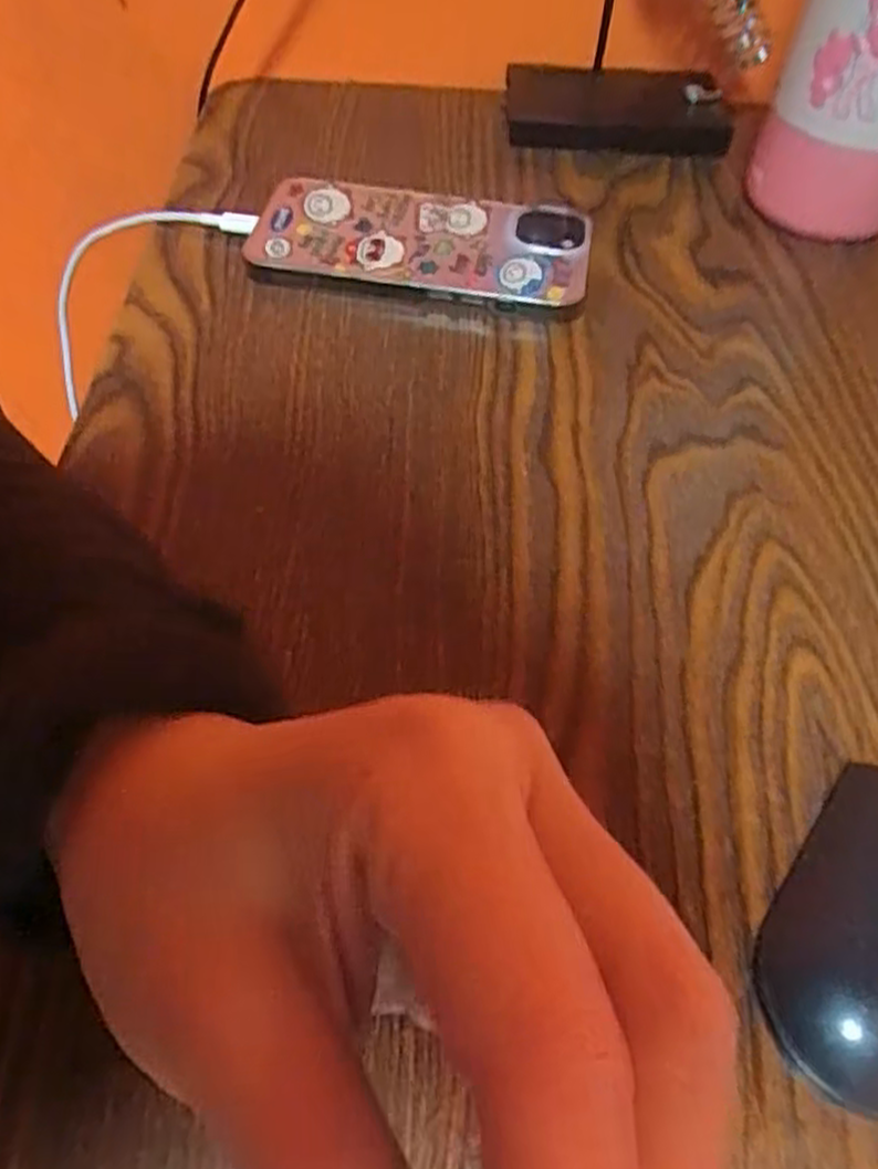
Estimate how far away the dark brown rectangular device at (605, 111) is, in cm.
40.5
